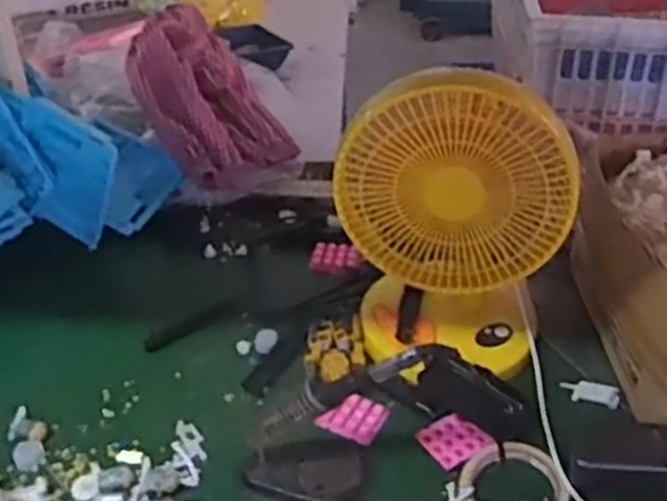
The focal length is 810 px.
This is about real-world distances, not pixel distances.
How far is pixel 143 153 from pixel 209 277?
234 millimetres

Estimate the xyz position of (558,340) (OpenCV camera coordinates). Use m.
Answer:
(0.292, 0.116, 1.021)

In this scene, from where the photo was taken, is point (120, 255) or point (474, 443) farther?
point (120, 255)

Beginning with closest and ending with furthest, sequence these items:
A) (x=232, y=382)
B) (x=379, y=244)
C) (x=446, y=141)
(x=446, y=141) < (x=379, y=244) < (x=232, y=382)

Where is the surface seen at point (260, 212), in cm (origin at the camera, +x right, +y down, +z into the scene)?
(-9.3, -5.0, 107.6)

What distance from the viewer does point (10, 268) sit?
100.4 cm

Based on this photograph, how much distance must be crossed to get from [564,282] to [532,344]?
0.18 metres

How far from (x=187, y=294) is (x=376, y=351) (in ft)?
0.81

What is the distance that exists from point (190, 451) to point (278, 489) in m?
0.10

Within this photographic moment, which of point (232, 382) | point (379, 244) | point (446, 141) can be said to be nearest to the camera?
point (446, 141)

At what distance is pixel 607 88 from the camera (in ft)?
4.25

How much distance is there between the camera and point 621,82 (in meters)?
1.29

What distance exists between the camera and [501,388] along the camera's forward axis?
0.79m

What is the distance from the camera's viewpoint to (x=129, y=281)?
987 millimetres

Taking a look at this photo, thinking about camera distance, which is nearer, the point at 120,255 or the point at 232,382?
the point at 232,382

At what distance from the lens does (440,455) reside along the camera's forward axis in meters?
0.75

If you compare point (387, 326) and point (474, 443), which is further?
point (387, 326)

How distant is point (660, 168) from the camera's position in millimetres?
845

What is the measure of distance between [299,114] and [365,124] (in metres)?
0.55

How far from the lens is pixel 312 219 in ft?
3.48

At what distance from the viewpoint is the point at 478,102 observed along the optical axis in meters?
0.66

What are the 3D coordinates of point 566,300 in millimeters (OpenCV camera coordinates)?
(299, 63, 1006)
